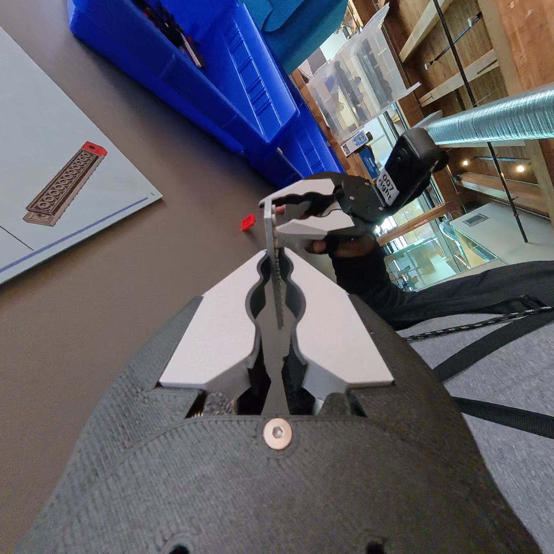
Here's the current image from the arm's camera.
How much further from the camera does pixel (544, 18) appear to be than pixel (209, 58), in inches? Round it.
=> 76
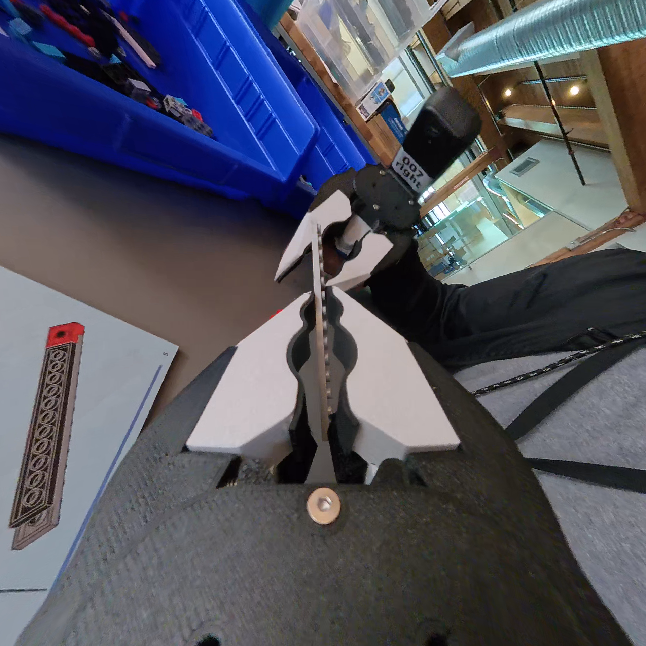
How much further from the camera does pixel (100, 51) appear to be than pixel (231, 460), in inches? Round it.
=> 7
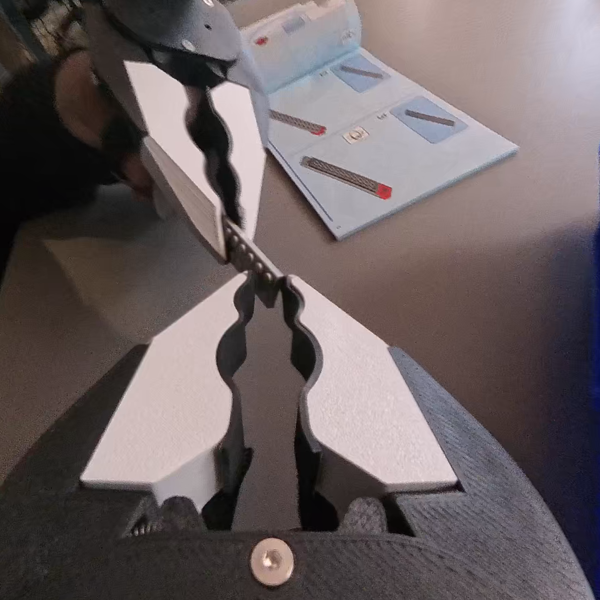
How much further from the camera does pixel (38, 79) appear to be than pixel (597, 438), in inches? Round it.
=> 4
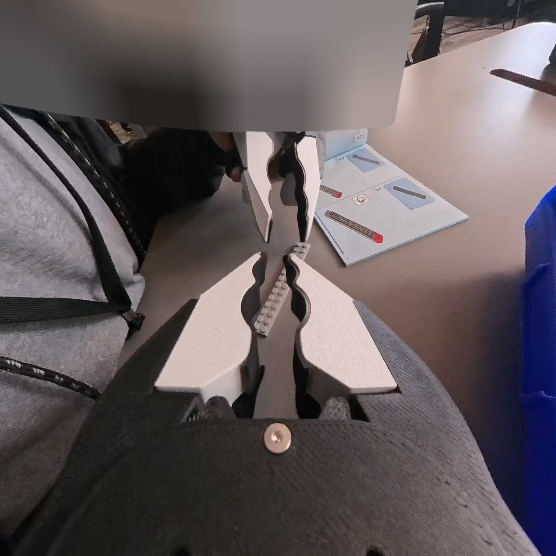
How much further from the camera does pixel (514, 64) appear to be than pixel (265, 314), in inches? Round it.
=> 6
